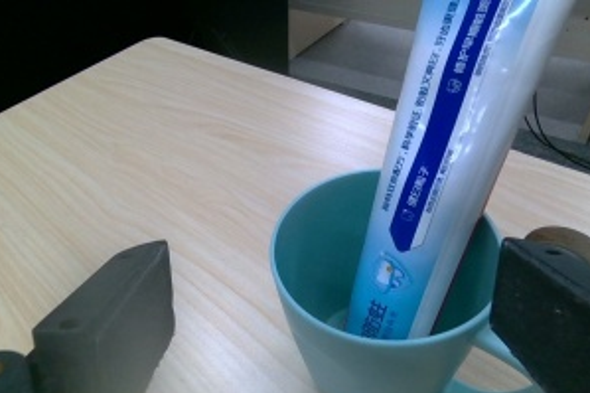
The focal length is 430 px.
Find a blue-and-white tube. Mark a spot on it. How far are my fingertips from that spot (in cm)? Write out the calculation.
Where the fingertips would meet: pixel (329, 261), depth ≈ 11.2 cm
Blue-and-white tube: pixel (450, 149), depth ≈ 14.7 cm
Ahead = object depth - fingertip depth = 14.7 - 11.2 = 3.5 cm
Right of the fingertips ≈ 4.4 cm
Down from the fingertips ≈ -3.6 cm
Total distance = sqrt(ahead^2 + right^2 + down^2) = sqrt(3.5^2 + 4.4^2 + (-3.6)^2) = 6.7 cm
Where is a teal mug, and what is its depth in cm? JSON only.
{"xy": [377, 380], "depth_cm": 15.8}
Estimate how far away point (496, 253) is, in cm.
16.0
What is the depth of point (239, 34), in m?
1.419
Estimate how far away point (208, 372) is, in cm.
24.4
